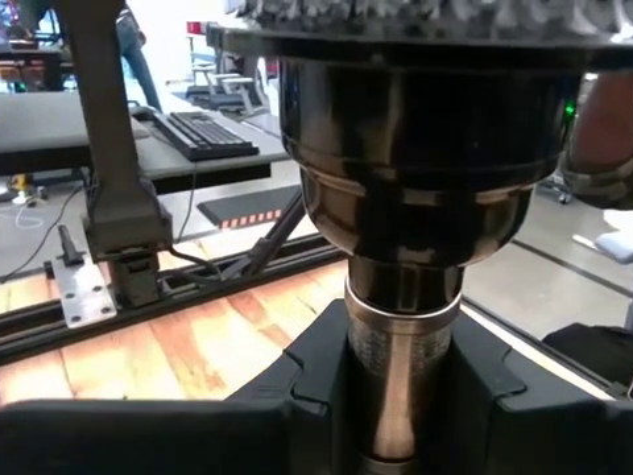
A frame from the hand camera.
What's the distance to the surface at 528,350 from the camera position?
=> 41.2 centimetres.
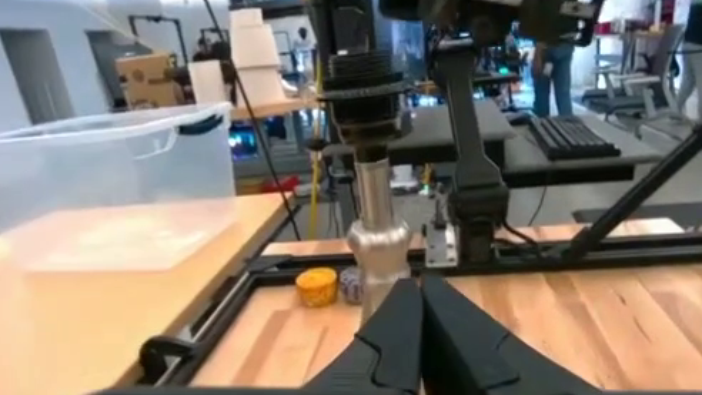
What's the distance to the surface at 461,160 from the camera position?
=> 56.3 centimetres.
